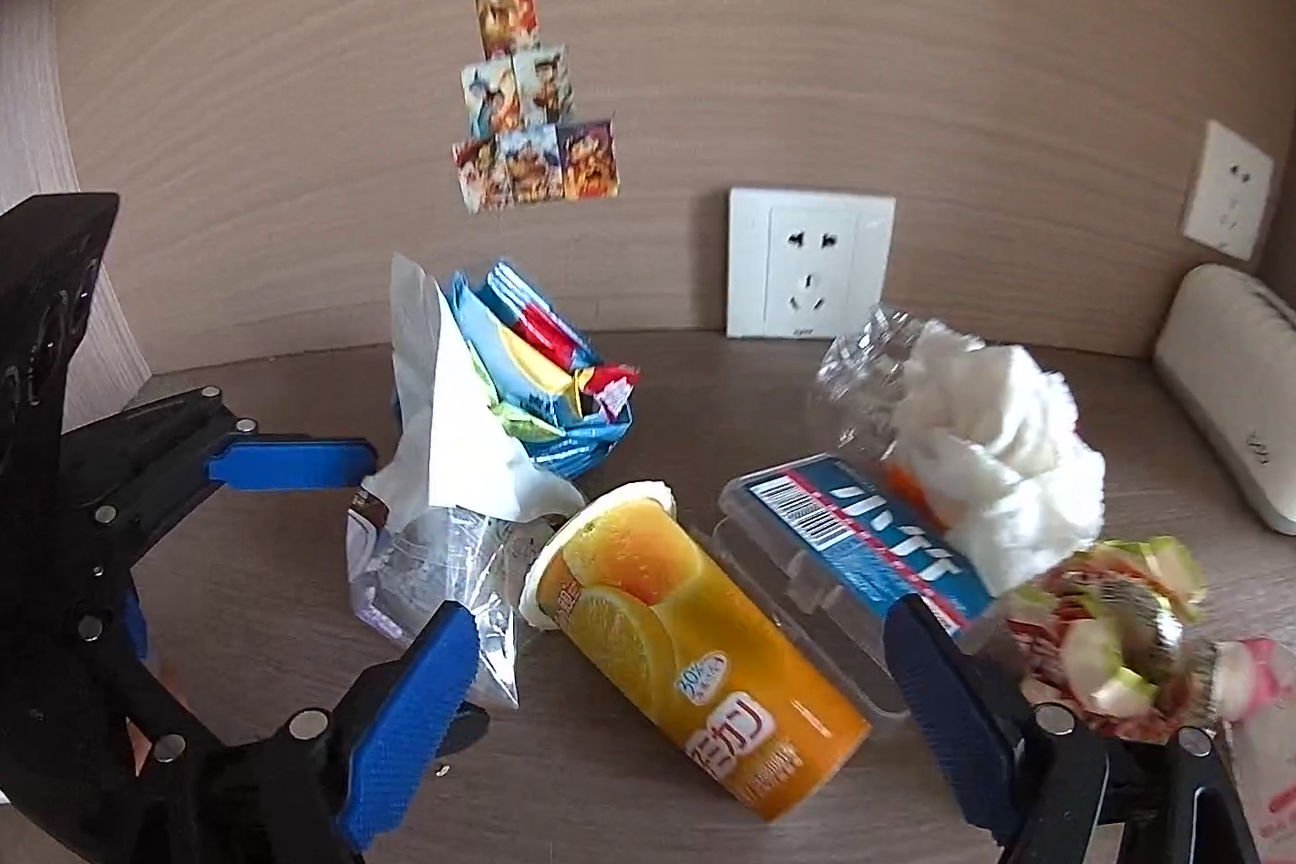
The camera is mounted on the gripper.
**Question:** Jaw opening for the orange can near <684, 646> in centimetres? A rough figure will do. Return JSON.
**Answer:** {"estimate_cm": 4}

